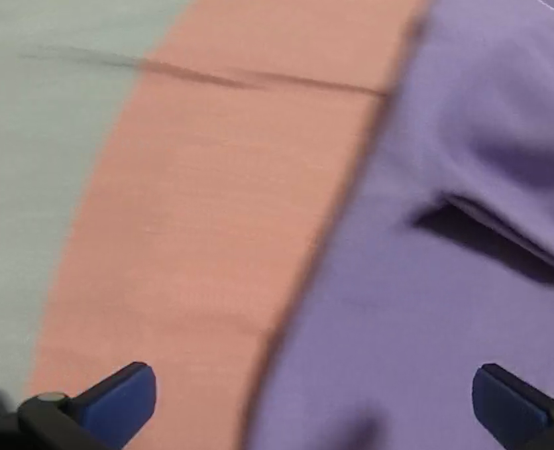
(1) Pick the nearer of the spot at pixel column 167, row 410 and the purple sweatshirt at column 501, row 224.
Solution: The spot at pixel column 167, row 410
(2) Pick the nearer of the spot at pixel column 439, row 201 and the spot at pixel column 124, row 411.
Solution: The spot at pixel column 124, row 411
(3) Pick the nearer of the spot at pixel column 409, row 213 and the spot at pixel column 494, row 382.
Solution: The spot at pixel column 494, row 382
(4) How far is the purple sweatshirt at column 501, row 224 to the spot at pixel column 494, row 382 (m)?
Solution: 0.135m
